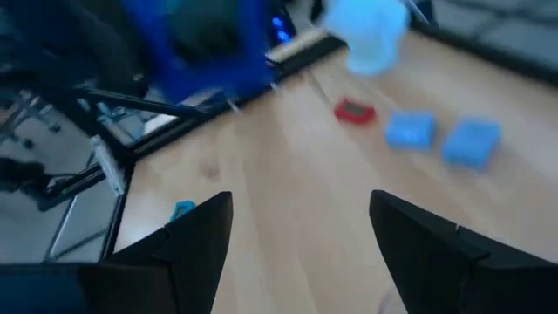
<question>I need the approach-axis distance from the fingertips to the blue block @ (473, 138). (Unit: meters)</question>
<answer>0.220</answer>
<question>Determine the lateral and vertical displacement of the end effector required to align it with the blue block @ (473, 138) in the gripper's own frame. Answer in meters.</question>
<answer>right 0.218, then down 0.041</answer>
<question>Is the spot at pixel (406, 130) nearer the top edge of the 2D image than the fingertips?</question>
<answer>yes</answer>
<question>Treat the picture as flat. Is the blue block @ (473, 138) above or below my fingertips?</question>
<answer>above</answer>
